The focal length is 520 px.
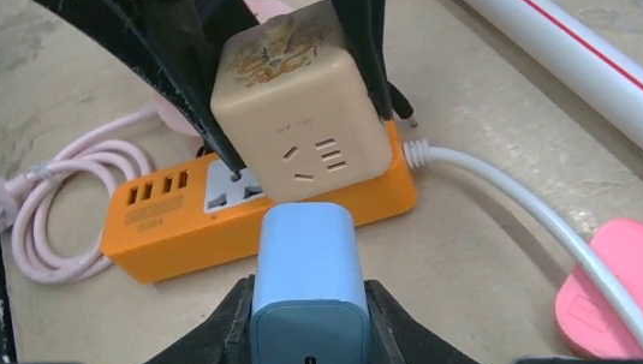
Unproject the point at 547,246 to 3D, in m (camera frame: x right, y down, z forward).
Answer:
(0.097, 0.028, 0.224)

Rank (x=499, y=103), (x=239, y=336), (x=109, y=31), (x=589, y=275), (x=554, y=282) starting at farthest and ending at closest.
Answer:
(x=499, y=103)
(x=554, y=282)
(x=589, y=275)
(x=109, y=31)
(x=239, y=336)

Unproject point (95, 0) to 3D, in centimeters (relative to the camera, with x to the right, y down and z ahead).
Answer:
(-7.1, -5.7, 16.4)

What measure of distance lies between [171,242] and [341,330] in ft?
0.52

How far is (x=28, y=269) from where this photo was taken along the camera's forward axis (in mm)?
322

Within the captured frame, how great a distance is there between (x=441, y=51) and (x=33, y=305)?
0.934ft

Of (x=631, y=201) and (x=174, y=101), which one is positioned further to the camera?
(x=631, y=201)

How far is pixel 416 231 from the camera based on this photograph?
248mm

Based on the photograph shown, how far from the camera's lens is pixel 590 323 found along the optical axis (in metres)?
0.19

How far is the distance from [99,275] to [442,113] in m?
0.22

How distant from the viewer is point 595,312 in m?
0.19

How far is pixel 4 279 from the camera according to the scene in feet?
1.09

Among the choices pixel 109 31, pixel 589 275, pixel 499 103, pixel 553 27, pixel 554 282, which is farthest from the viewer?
pixel 499 103

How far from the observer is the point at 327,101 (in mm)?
187

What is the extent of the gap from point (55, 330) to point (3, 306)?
0.05m

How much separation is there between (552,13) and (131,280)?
0.26 m

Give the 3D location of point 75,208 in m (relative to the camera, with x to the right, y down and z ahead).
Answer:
(-0.161, 0.017, 0.338)

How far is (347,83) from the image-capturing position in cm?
18.4

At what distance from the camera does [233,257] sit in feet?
0.87

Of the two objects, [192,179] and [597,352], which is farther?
[192,179]

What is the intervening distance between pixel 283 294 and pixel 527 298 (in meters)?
0.14

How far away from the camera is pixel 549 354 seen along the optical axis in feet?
0.67

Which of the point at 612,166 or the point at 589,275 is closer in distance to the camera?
the point at 589,275
